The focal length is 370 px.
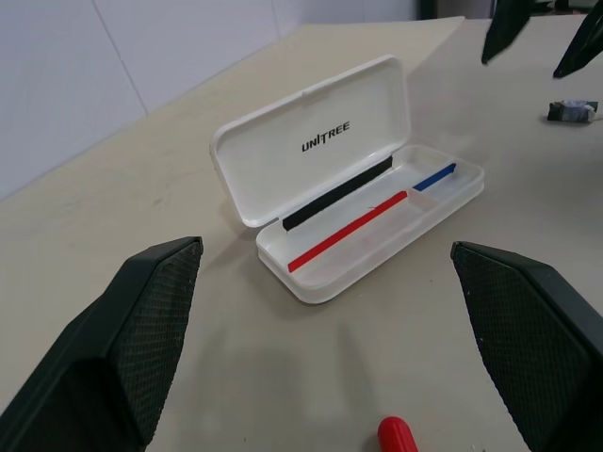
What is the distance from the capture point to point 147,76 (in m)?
0.63

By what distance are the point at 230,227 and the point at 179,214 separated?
0.238 ft

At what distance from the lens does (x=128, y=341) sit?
6.1cm

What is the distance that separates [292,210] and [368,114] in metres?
0.12

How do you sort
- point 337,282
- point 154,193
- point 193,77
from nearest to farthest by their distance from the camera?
point 337,282
point 154,193
point 193,77

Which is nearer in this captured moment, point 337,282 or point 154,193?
point 337,282

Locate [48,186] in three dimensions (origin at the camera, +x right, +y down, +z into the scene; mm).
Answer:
(-354, -55, 514)

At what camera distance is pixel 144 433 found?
0.218 feet

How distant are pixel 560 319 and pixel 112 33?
68.4cm

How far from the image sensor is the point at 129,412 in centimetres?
6.2

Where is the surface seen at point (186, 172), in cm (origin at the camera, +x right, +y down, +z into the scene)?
(-14.4, -6.7, 46.4)

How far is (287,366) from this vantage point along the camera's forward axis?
233 mm

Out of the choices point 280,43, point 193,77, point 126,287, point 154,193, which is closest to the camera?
point 126,287

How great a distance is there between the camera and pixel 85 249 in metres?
0.38

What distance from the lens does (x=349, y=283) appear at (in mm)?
267

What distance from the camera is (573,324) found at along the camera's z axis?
61mm

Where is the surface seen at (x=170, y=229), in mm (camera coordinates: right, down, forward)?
(-133, 3, 376)

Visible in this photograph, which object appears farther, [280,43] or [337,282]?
[280,43]

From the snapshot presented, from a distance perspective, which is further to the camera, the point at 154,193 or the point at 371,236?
the point at 154,193

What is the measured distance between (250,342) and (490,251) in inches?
7.72

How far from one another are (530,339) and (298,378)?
0.586 ft

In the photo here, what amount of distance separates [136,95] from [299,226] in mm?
473

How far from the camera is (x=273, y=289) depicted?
0.29 meters
